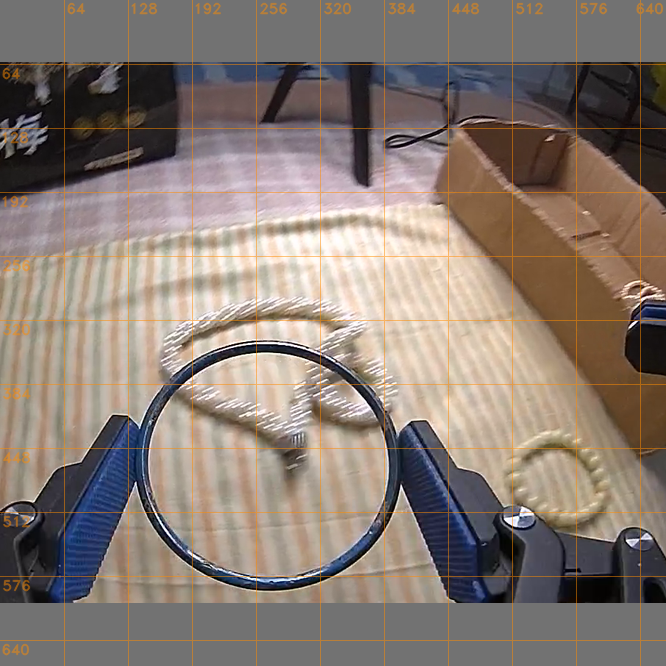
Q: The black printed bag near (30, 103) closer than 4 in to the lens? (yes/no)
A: No
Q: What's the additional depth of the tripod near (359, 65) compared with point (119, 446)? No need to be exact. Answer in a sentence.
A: The gap is 8 in.
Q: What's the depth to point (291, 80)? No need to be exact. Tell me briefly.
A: 14 in.
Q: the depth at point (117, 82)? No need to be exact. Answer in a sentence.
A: It's about 10 in away.
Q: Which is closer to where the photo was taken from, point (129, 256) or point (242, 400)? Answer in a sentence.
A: That would be point (242, 400).
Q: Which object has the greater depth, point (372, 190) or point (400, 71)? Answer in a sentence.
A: It would be point (400, 71).
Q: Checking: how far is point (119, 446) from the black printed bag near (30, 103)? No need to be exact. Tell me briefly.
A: Close to 11 in.
